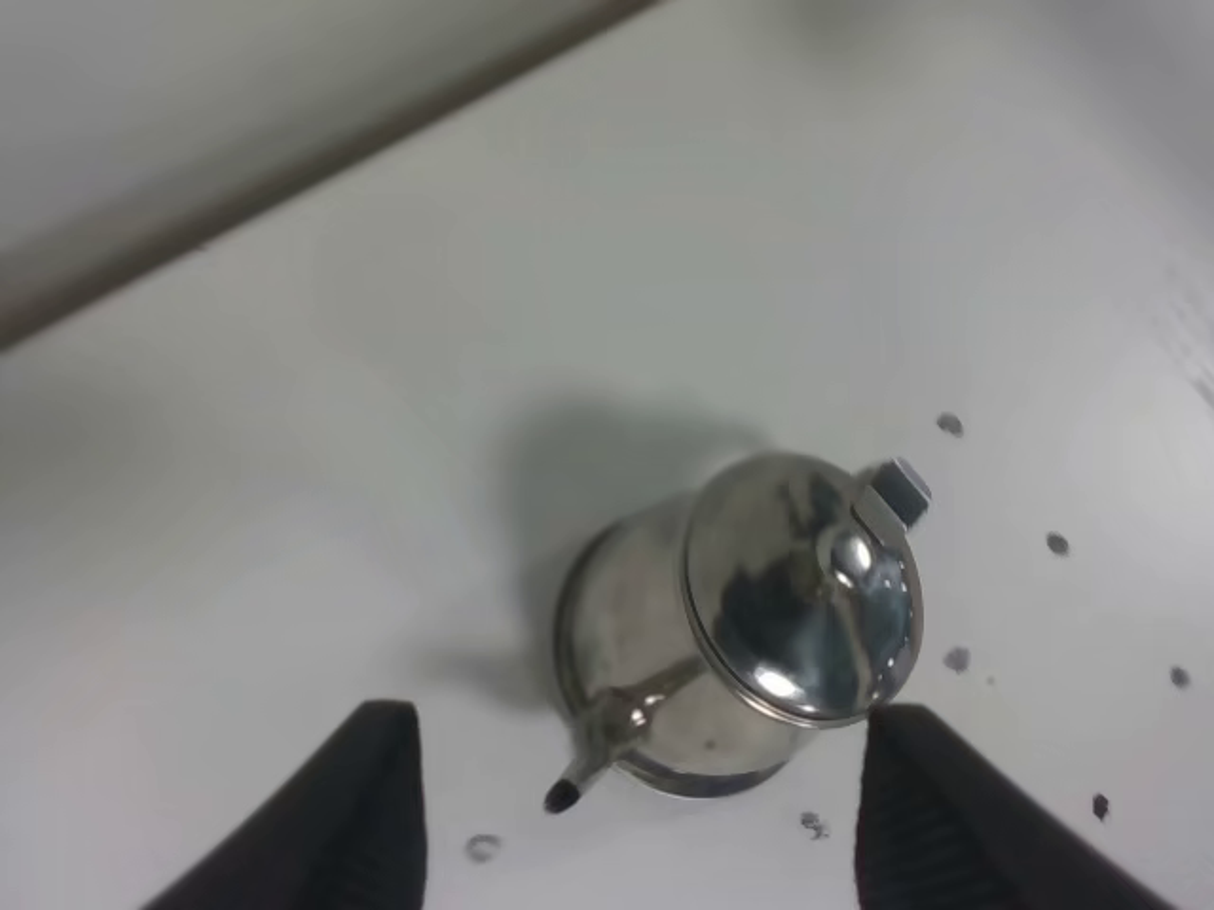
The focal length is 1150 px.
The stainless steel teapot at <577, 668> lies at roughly 35.4 centimeters from the camera.
